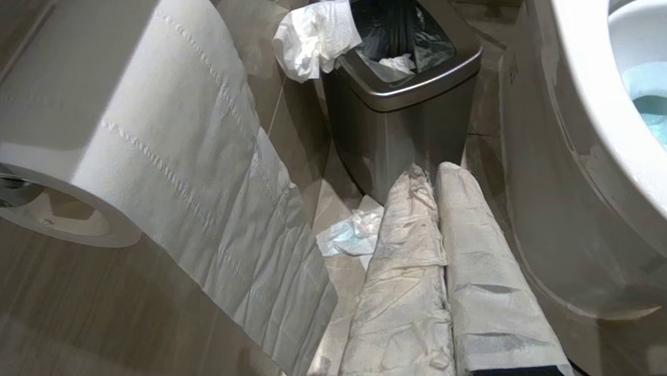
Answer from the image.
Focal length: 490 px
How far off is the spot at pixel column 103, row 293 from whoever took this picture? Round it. 0.33 m.
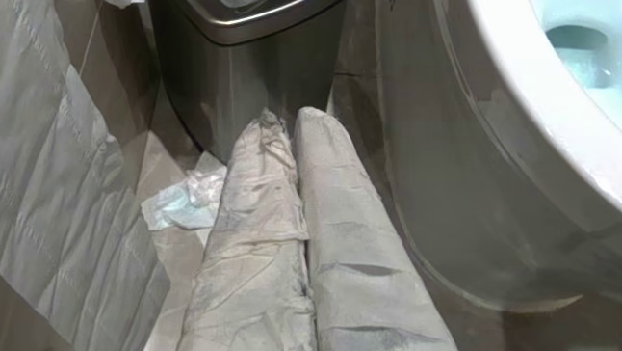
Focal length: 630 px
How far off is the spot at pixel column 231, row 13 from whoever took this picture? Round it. 0.58 m.
